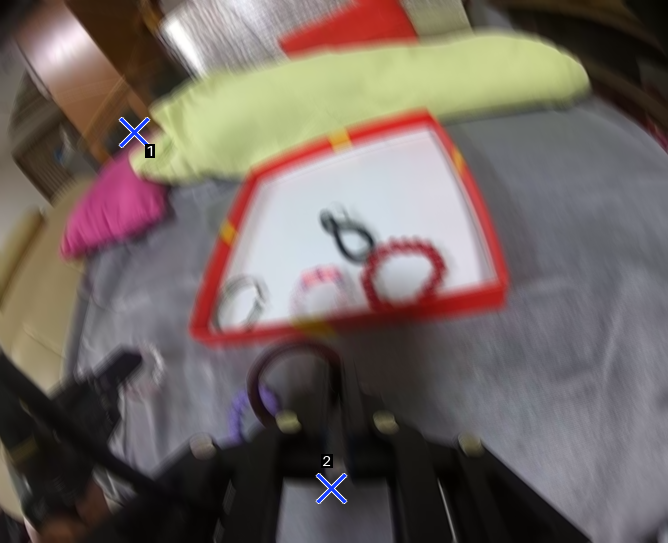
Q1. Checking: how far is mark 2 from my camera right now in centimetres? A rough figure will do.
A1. About 13 centimetres.

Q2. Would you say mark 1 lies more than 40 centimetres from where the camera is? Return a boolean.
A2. True

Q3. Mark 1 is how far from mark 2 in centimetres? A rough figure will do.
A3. About 120 centimetres.

